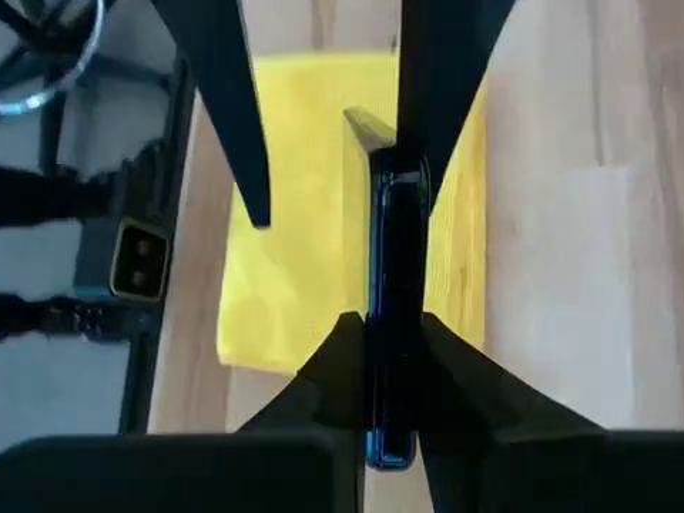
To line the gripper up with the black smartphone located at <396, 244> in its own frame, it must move 29 mm up.
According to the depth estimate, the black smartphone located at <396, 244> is 84 mm from the camera.
